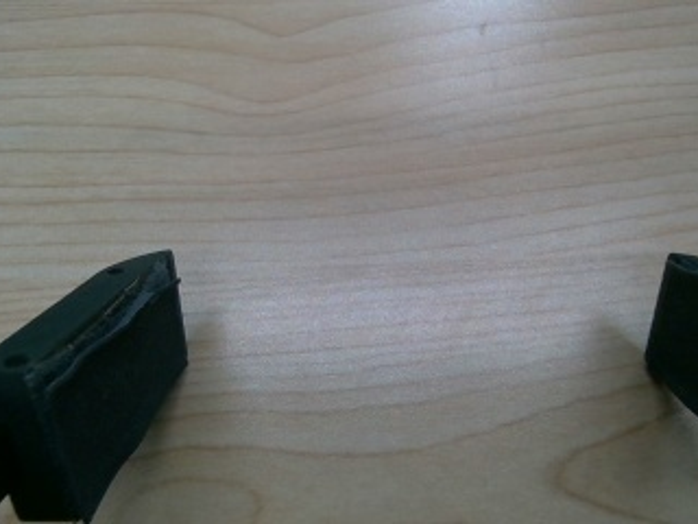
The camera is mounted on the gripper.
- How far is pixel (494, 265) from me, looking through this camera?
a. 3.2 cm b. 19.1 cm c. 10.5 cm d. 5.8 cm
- c. 10.5 cm
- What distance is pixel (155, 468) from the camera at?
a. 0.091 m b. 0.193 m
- a. 0.091 m
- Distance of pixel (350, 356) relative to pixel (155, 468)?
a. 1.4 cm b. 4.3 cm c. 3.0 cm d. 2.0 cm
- b. 4.3 cm
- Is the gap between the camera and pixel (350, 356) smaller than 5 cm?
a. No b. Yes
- a. No
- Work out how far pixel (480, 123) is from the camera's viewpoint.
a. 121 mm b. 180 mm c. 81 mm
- a. 121 mm
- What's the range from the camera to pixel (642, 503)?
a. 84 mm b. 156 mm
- a. 84 mm
